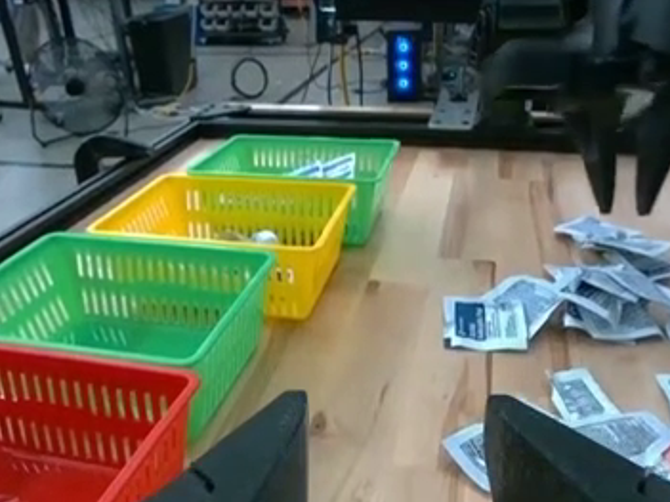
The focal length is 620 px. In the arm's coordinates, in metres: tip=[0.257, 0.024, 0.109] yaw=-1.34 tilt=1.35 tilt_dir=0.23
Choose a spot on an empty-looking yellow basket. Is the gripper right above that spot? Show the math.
Empty-looking yellow basket: at (228, 210)
Where the gripper would land: below the image
Offset right in the image ≈ -0.105 m
Offset up in the image ≈ 0.366 m
Image right, in the arm's axes = (cos(yaw), sin(yaw)) = (cos(-1.34), sin(-1.34)) = (0.229, -0.973)
Image up, in the arm's axes = (-sin(yaw), cos(yaw)) = (0.973, 0.229)
Move = offset right * image right + offset up * image up = -0.105 * (0.229, -0.973) + 0.366 * (0.973, 0.229) = (0.332, 0.186) m
Goal = tip + move = (0.257, 0.024) + (0.332, 0.186) = (0.589, 0.210) m
Length of the move = sqrt(0.332^2 + 0.186^2) = 0.381 m
Lined up (within 0.02 m)? 0.381 >= 0.02, so no
